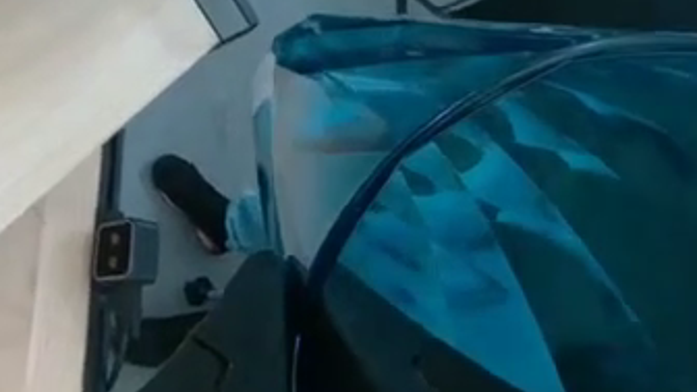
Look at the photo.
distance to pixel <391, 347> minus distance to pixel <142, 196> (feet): -5
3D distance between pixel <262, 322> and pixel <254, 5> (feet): 6
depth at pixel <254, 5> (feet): 6
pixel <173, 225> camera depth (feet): 5
